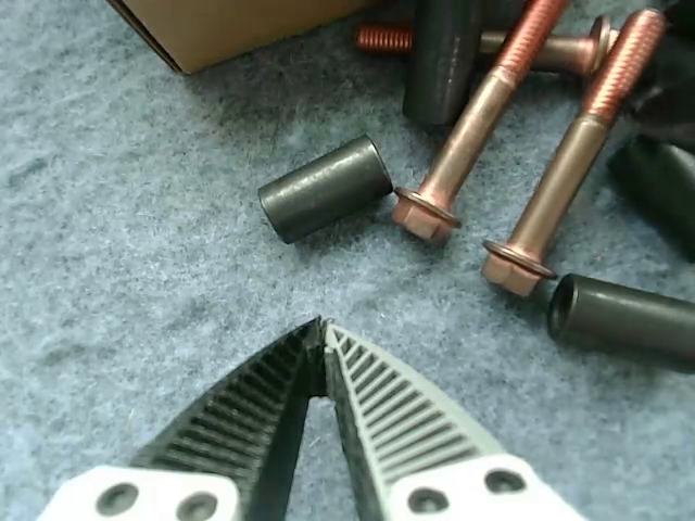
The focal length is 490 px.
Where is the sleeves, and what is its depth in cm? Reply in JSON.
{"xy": [324, 201], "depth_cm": 13.0}
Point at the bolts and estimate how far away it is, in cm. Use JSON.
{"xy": [477, 113], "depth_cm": 12.7}
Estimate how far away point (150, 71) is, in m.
0.159
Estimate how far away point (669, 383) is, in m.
0.128
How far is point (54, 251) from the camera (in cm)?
15.4
